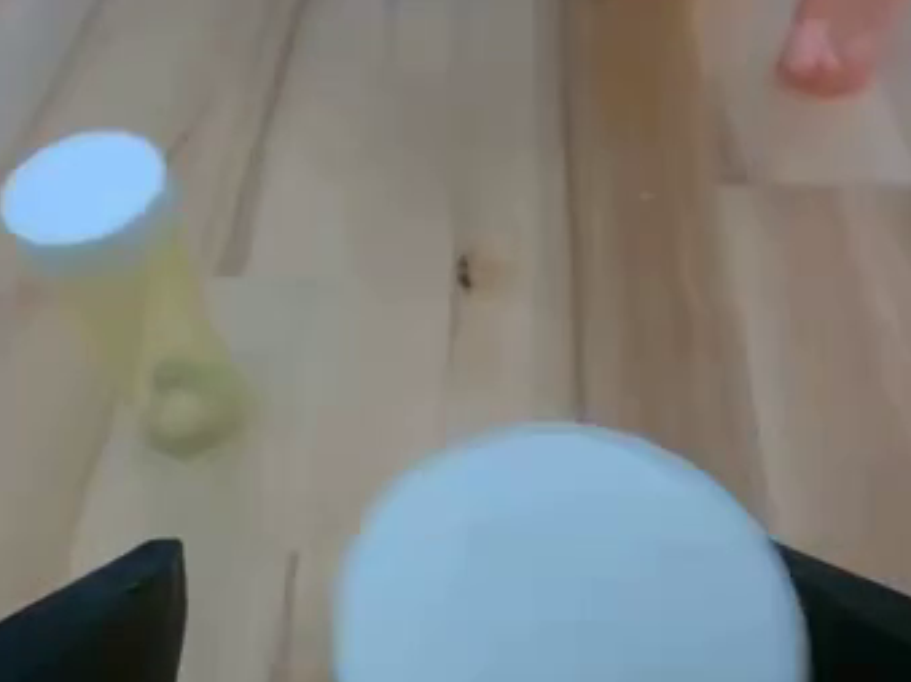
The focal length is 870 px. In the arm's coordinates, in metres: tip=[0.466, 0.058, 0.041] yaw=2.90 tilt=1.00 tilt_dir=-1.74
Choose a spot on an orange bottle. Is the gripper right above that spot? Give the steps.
Orange bottle: pixel (568, 645)
Going straight down, the gripper lands at: (449, 576)
Offset right in the picture ≈ 0.011 m
Offset up in the picture ≈ -0.019 m
Picture right, in the arm's axes = (cos(yaw), sin(yaw)) = (cos(2.90), sin(2.90)) = (-0.971, 0.239)
Picture up, in the arm's axes = (-sin(yaw), cos(yaw)) = (-0.239, -0.971)
Move = offset right · picture right + offset up · picture up = 0.011 · (-0.971, 0.239) + (-0.019) · (-0.239, -0.971) = (-0.006, 0.021) m
New position = tip + move = (0.466, 0.058) + (-0.006, 0.021) = (0.460, 0.079) m
Length of the move = √((-0.006)² + 0.021²) = 0.022 m
Lined up (within 0.02 m)? 0.022 ≥ 0.02, so no
